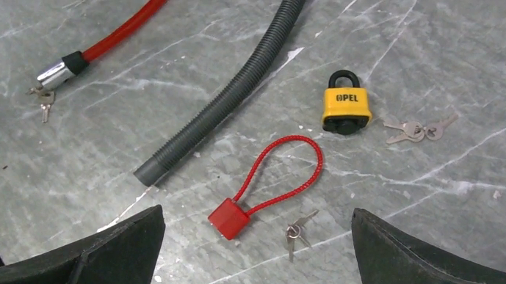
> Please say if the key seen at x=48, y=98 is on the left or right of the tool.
Confirmed: left.
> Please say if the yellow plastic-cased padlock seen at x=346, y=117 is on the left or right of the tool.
Confirmed: right.
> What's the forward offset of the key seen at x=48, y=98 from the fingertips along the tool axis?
I'd say 25.8 cm.
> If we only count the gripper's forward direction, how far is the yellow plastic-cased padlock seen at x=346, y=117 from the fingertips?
I'd say 17.2 cm.
